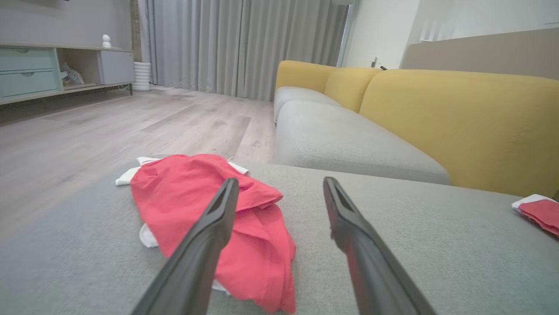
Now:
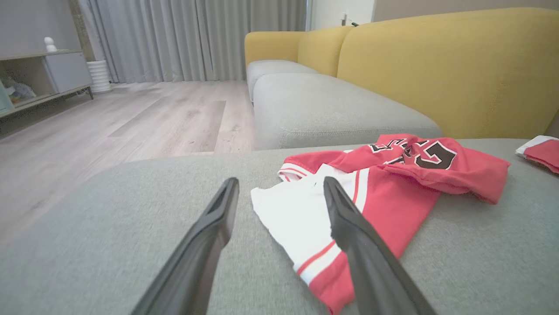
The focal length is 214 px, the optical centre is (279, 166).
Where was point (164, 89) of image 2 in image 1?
[197, 97]
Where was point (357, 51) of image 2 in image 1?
[382, 93]
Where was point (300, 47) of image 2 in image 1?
[328, 81]
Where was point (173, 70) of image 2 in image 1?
[208, 81]
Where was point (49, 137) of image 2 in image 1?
[88, 121]
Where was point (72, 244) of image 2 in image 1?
[122, 207]
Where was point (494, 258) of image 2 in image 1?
[465, 283]
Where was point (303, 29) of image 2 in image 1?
[334, 64]
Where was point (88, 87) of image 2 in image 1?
[130, 84]
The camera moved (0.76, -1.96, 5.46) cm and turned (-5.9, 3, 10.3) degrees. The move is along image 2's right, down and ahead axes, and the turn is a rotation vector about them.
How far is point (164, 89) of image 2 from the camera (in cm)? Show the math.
Same point in image 1: (197, 97)
Lens distortion: small
Without the rotation = (197, 97) rotated by (5.9, -3, -10.3) degrees = (167, 88)
Disparity in x = 167 - 164 = 3 px, too small to triangulate
Estimated depth: about 269.2 cm
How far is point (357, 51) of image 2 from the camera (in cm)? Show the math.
Same point in image 1: (382, 93)
Lens distortion: small
Without the rotation = (382, 93) rotated by (5.9, -3, -10.3) degrees = (356, 52)
Disparity in x = 356 - 357 = -1 px, too small to triangulate
Estimated depth: about 125.4 cm
